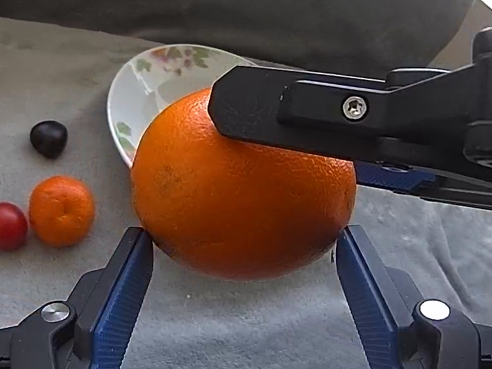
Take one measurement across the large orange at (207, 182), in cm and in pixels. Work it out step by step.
Real span ≈ 6.3 cm
Edges: (139, 147), (329, 245)
Apparent span = sqrt((329 - 139)^2 + (245 - 147)^2) = 214 px
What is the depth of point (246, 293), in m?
0.223
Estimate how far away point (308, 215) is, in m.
0.105
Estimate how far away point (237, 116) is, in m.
0.097
